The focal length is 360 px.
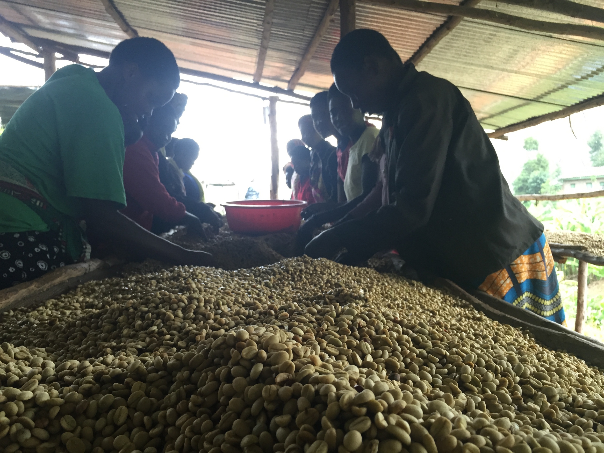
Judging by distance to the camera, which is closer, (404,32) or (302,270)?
(302,270)

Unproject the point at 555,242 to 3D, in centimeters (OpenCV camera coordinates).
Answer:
(314, 20, 448)

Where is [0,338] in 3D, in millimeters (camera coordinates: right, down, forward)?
(-1072, 397, 1284)

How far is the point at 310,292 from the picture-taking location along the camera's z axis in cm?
162

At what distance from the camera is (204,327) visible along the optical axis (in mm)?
1185

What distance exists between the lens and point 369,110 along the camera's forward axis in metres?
2.12

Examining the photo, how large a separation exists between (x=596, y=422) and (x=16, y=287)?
6.80 feet

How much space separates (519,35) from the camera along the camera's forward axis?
347 centimetres

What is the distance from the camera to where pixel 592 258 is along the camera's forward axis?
3.79m

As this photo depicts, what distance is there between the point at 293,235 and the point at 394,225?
1.42 metres

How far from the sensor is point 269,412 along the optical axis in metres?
0.75

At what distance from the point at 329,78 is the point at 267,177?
3.70 meters

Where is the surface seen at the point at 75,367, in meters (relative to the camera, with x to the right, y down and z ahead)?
(-0.63, 0.39, 1.01)

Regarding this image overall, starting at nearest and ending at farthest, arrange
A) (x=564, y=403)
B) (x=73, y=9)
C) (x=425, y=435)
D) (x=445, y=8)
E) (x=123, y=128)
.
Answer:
1. (x=425, y=435)
2. (x=564, y=403)
3. (x=123, y=128)
4. (x=445, y=8)
5. (x=73, y=9)

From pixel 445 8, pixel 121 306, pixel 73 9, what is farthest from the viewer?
pixel 73 9

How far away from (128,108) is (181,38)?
3.73 m

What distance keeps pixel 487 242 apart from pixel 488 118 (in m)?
4.85

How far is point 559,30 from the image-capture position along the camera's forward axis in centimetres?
276

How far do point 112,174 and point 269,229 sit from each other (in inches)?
58.9

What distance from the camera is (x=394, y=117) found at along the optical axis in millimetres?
1951

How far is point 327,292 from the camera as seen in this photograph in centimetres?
154

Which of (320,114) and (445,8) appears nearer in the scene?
(445,8)

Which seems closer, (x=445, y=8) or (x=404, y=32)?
(x=445, y=8)
